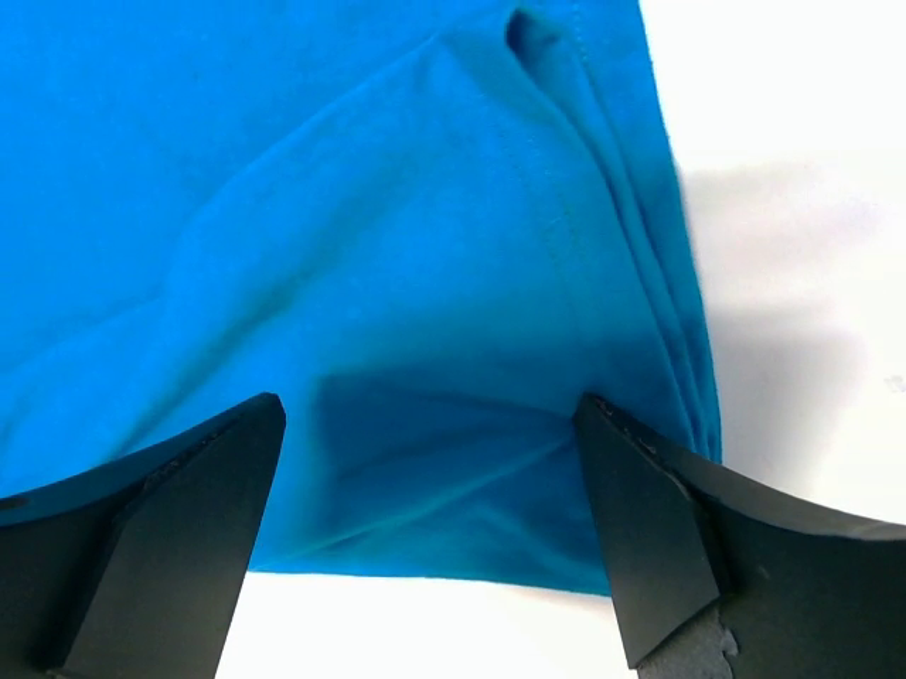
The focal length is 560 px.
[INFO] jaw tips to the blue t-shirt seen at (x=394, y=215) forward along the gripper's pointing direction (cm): 3
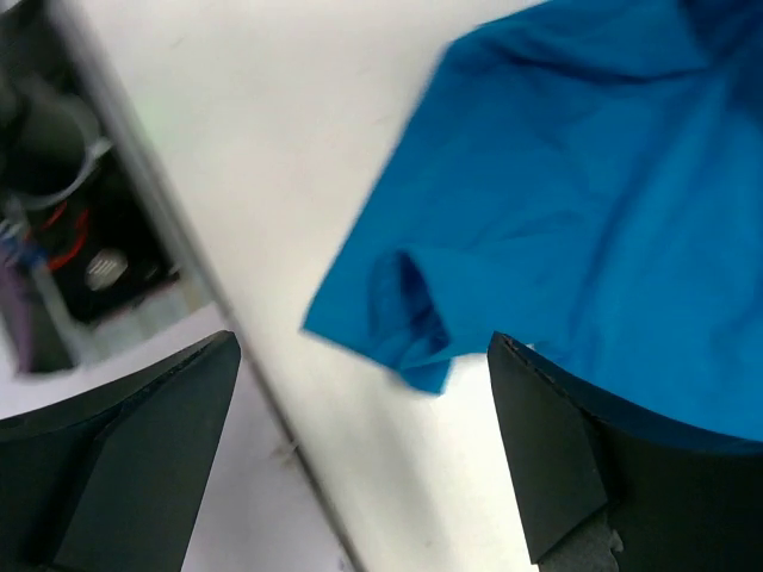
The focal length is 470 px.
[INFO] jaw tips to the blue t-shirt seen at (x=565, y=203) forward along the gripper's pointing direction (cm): 13
